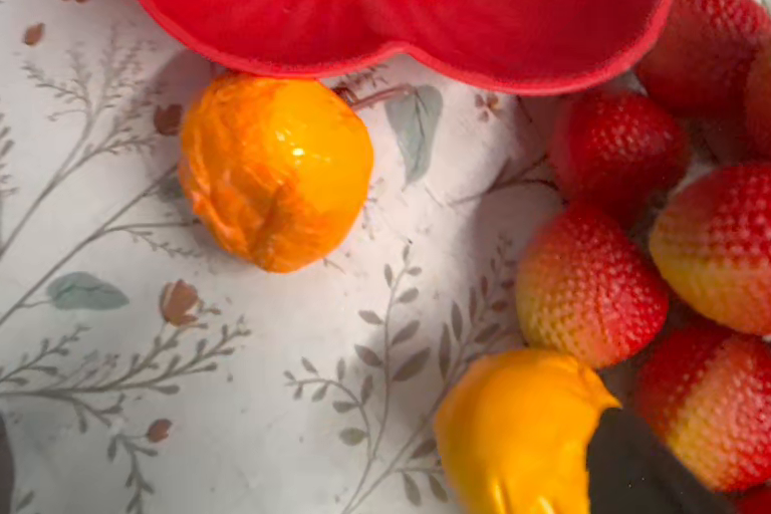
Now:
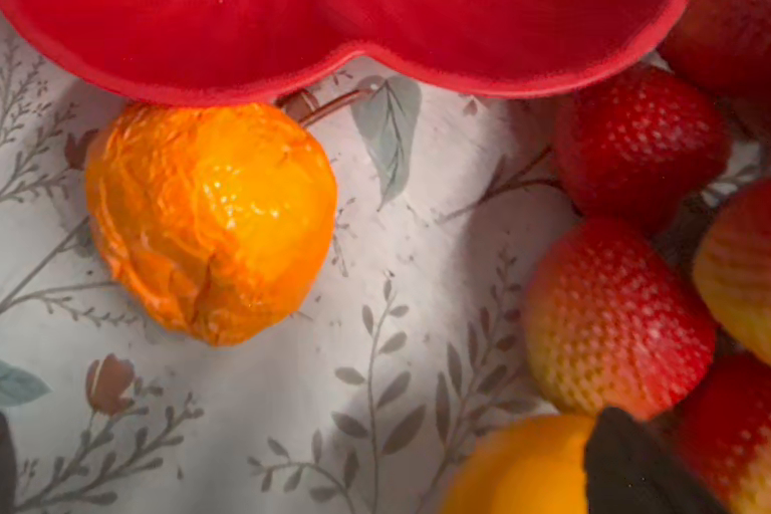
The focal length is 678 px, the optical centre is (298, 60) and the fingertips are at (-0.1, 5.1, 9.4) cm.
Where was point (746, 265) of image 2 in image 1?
[684, 229]
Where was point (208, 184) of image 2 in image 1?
[281, 132]
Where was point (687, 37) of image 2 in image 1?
[659, 66]
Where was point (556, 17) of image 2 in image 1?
[556, 42]
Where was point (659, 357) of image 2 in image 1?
[619, 308]
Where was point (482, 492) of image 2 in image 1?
[470, 395]
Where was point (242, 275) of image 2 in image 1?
[300, 205]
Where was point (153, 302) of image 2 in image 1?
[223, 231]
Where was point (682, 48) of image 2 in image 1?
[655, 76]
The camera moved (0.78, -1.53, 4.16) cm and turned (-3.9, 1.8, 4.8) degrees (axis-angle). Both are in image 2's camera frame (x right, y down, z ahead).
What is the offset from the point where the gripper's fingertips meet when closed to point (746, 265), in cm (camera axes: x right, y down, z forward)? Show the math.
Match in image 1: (684, 229)
Lens distortion: small
Corrected for the turn = (684, 229) rotated by (3.9, -1.8, -4.8) degrees = (662, 147)
Parallax in y = 147 − 265 = -118 px
Pixels from centre = 147 − 60 = 87 px
Depth = (focal length × move down − pixels from centre × move ahead) / parallax = (678 × (-1.53) − 87 × 4.16) / (-118) = (-1037.34 − 361.92) / (-118) = -1399.26 / (-118) = 11.9 cm
Right of the camera ≈ 7.9 cm
Down from the camera ≈ 3.4 cm
Offset = (right, down, depth) − fingertips = (7.9, 3.4, 11.9) − (-0.1, 5.1, 9.4) = (8.0, -1.7, 2.5) cm
Would the fingertips close on that exact spot? no
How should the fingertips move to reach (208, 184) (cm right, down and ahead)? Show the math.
Match in image 1: (281, 132)
Lens distortion: small
Corrected for the turn = (281, 132) rotated by (3.9, -1.8, -4.8) degrees = (264, 88)
Parallax in y = 88 − 184 = -96 px
Pixels from centre = 88 − 60 = 28 px
Depth = (focal length × move down − pixels from centre × move ahead) / parallax = (678 × (-1.53) − 28 × 4.16) / (-96) = (-1037.34 − 116.48) / (-96) = -1153.82 / (-96) = 12.0 cm
Right of the camera = (x − centre x) × depth / focal length = (208 − 298) × 12.0 / 678 = -1.6 cm
Down from the camera = (y − centre y) × depth / focal length = (184 − 60) × 12.0 / 678 = 2.2 cm
Offset = (right, down, depth) − fingertips = (-1.6, 2.2, 12.0) − (-0.1, 5.1, 9.4) = (-1.5, -2.9, 2.6) cm
Would the fingertips close on that exact spot? no
